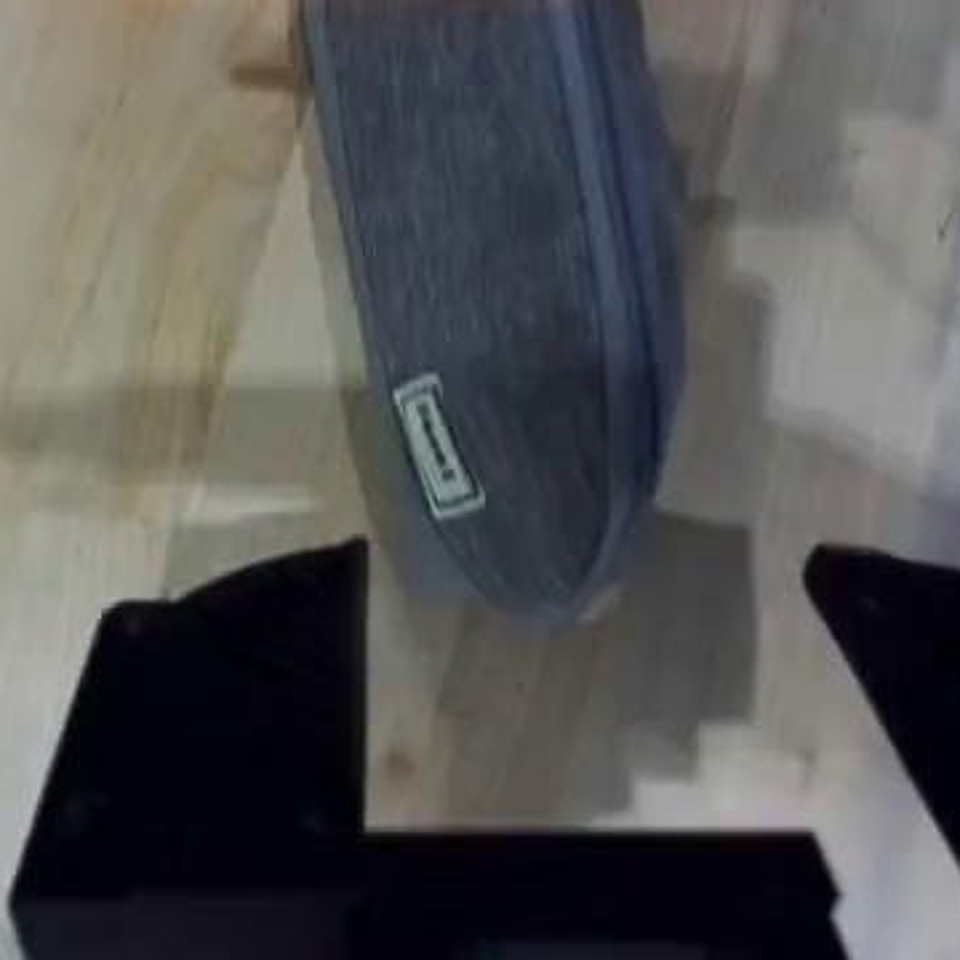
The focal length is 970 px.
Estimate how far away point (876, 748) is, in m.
0.311
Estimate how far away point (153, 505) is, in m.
0.301
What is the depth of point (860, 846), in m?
0.308
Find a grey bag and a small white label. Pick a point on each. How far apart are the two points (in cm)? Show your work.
Grey bag: at (500, 164), depth: about 24.2 cm
Small white label: at (446, 478), depth: about 26.4 cm
Gap across the image: about 7.9 cm
Depth gap = 26.4 - 24.2 = 2.2 cm
Distance = sqrt(gap across the image^2 + depth gap^2) = sqrt(7.9^2 + 2.2^2) = 8.2 cm
